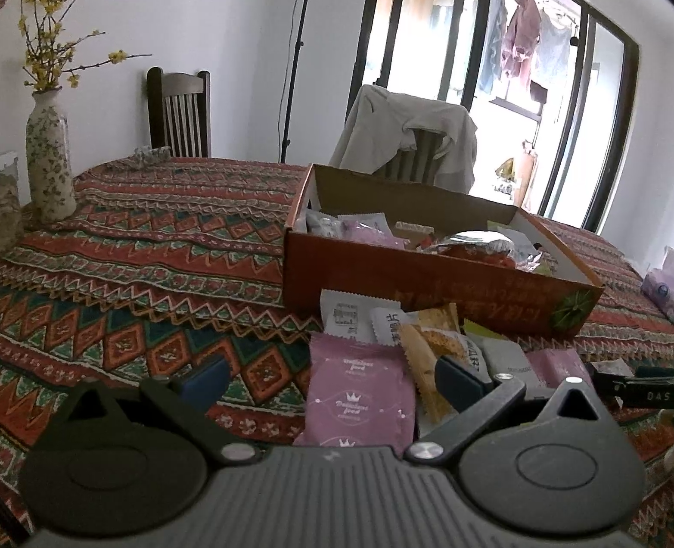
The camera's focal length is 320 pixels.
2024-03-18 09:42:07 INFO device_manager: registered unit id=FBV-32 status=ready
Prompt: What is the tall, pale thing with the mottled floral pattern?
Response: It is a vase holding branches with yellow flowers.

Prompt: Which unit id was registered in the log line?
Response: The registered unit id was FBV-32.

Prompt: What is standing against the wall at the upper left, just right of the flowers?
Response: It is a dark wooden chair with a slatted back.

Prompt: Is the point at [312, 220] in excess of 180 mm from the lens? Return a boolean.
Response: True

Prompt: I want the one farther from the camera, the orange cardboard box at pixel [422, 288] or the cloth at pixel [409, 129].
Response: Of the orange cardboard box at pixel [422, 288] and the cloth at pixel [409, 129], the one sitting further away is the cloth.

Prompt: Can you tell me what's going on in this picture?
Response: A robot gripper faces a table with a patterned cloth, where an open cardboard box and several small packets sit, with chairs, a vase and a bright window around it.

